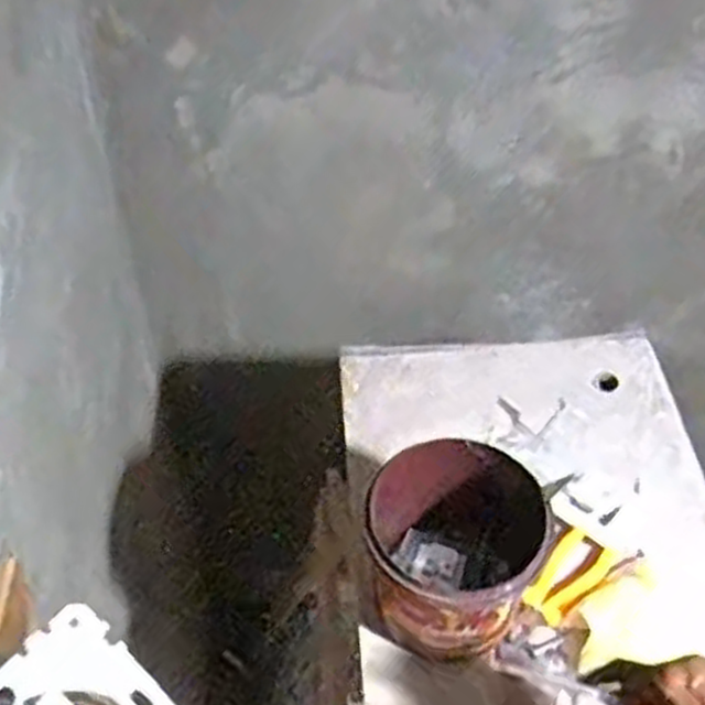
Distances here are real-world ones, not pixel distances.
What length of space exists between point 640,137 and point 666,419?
486 millimetres

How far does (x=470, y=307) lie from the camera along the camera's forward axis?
5.203 feet

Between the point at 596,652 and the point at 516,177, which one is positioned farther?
the point at 516,177

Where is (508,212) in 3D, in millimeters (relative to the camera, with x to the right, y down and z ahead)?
(251, -226, 1400)

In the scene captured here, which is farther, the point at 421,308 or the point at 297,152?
the point at 421,308

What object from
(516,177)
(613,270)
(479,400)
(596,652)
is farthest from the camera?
(613,270)

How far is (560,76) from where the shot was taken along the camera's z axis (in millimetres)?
1226

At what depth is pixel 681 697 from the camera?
618 mm

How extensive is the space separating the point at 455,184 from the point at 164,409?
24.84 inches

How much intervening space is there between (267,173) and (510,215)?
0.396 metres

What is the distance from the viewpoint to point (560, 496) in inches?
37.12

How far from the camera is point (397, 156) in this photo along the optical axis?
4.314 ft

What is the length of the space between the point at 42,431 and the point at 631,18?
90.0 cm

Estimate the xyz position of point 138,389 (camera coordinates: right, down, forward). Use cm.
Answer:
(-35.6, 6.1, 147.2)

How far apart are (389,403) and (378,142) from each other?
44.4 centimetres

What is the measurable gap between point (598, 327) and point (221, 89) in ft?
2.792

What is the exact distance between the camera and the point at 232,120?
1243 millimetres

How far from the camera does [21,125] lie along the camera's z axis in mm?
859

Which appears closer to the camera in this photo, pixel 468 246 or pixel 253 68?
pixel 253 68

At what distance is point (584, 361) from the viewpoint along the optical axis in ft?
3.623

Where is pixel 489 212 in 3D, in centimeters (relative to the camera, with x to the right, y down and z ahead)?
(22.0, -22.5, 139.6)

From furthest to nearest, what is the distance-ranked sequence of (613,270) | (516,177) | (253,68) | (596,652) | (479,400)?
(613,270), (516,177), (253,68), (479,400), (596,652)

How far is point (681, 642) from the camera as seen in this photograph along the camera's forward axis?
850 millimetres
